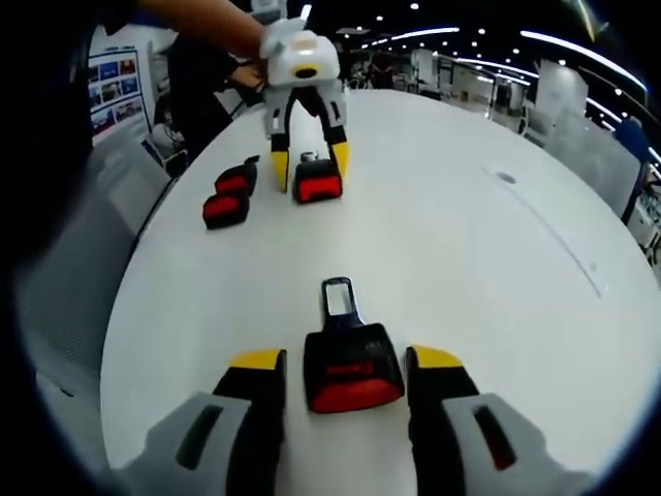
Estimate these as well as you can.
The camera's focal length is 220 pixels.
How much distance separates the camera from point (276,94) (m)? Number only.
0.196
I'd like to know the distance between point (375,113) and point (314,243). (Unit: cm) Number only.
61.0
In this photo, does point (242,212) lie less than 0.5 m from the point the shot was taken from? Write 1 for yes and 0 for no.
1
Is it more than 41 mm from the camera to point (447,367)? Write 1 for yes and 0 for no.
1
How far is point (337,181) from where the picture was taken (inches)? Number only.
8.7
